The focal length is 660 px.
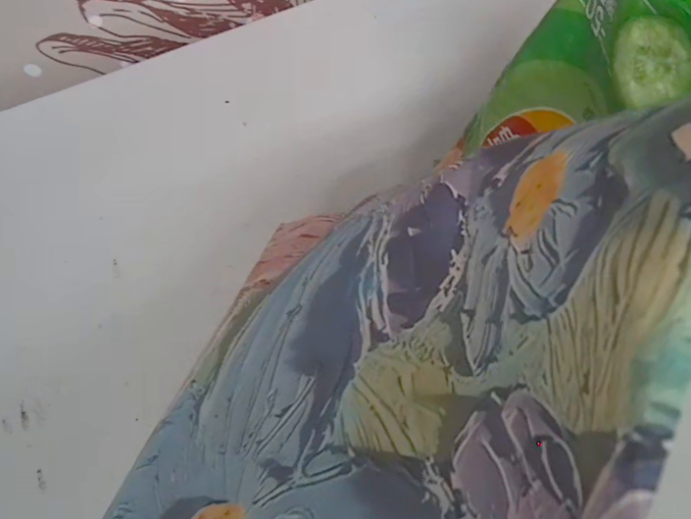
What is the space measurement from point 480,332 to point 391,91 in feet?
1.197

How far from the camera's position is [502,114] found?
330mm

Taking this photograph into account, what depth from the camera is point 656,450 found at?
0.074 meters

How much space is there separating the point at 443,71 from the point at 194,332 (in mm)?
223

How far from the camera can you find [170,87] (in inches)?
20.26

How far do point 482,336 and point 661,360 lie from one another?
4.2 cm

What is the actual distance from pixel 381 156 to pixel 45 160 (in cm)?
22.0

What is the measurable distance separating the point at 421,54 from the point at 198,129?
15.5 cm

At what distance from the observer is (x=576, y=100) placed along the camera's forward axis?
0.285 metres

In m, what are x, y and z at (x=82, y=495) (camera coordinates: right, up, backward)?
(-0.127, -0.115, -0.393)

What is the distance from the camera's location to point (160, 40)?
0.544 m

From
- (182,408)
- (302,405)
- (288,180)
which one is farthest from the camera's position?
(288,180)

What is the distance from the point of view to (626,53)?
9.98 inches

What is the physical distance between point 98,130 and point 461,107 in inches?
9.49

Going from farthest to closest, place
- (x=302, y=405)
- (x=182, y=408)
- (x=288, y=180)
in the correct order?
(x=288, y=180) → (x=182, y=408) → (x=302, y=405)

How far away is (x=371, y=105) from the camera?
46.3 cm

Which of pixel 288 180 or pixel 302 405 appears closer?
pixel 302 405

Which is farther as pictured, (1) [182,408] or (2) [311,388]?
(1) [182,408]

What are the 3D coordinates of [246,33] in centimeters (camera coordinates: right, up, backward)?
(-6.2, 15.0, -52.2)

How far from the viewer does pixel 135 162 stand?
0.491 m

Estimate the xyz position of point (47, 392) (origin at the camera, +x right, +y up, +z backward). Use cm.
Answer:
(-15.4, -7.0, -42.8)

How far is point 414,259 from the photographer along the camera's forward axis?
5.78 inches
